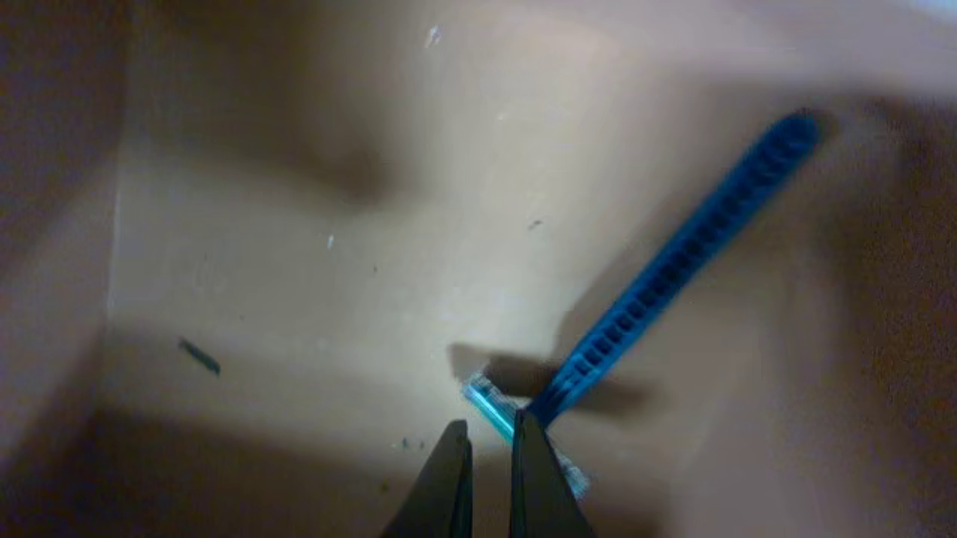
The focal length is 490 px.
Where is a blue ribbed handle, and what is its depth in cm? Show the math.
Location: (772, 159)
Endpoints: (658, 253), (687, 280)
Span in the image = sqrt((687 - 658)^2 + (280 - 253)^2) = 40 px
Actual span: about 1.1 cm
Depth = focal length * actual span / span in the image = 490 * 1.1 / 40 = 13.5 cm
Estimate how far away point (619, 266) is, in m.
0.139
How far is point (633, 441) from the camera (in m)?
0.157
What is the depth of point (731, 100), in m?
0.125
